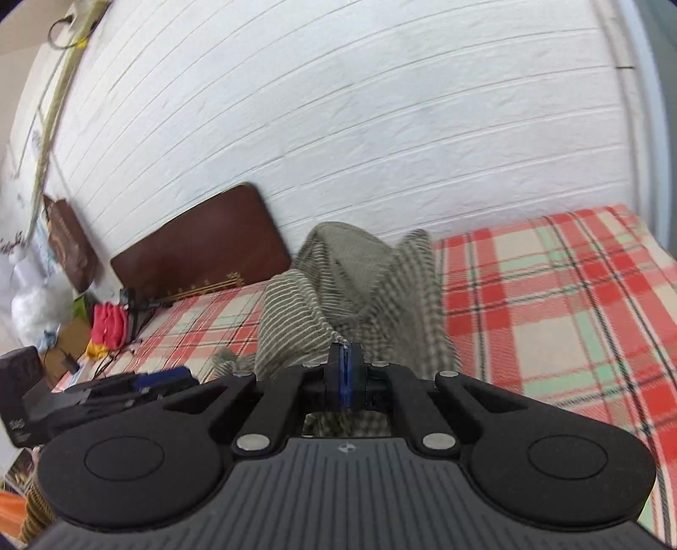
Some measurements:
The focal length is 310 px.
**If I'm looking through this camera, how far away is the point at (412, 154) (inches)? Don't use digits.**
twenty-one inches

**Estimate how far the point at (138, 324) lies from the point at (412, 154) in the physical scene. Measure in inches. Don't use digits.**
thirty-eight inches

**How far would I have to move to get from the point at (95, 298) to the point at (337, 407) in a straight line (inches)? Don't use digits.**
sixty-eight inches

